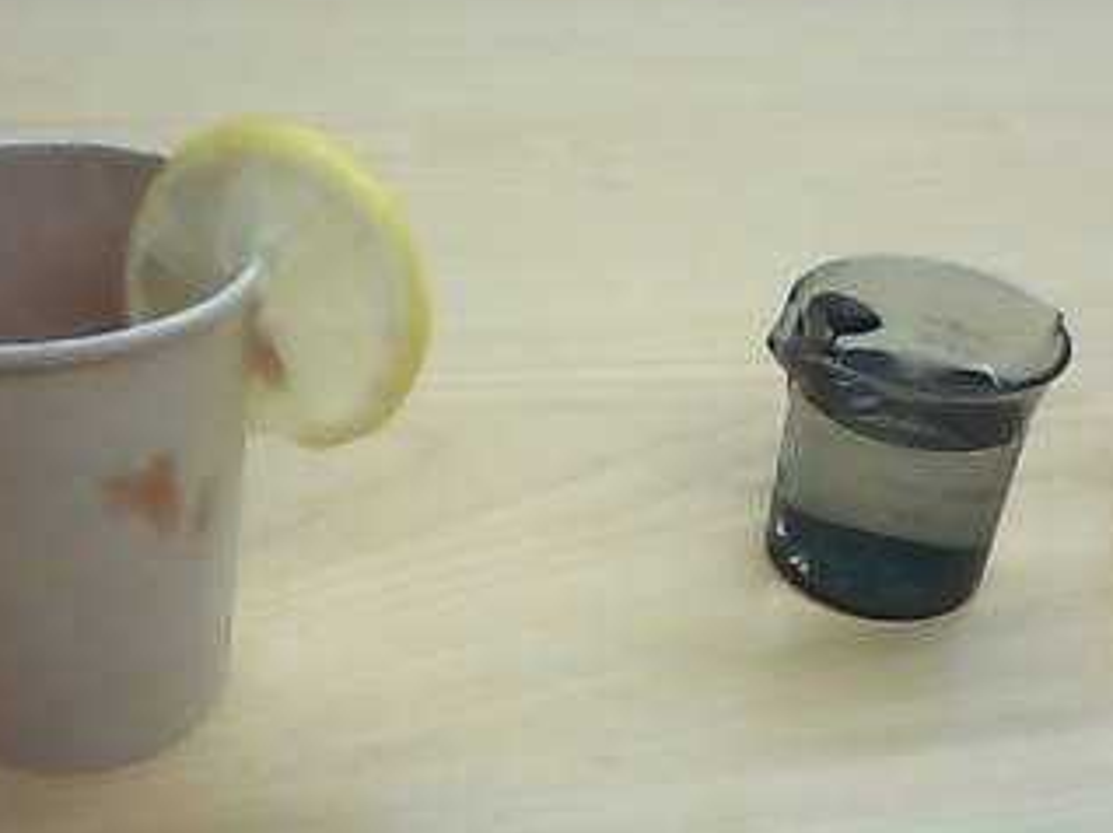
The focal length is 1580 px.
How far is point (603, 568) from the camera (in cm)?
35.1
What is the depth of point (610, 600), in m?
0.341
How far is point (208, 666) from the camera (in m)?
0.292
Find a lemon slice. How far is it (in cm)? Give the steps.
Position in the image: (271, 190)
Edges: (161, 168), (410, 388)
Size in pixels = √((410 − 161)² + (388 − 168)²) = 332 px
Actual size ≈ 5.4 cm
Depth = focal length × actual size ÷ size in pixels = 1580 × 5.4 ÷ 332 = 25.7 cm
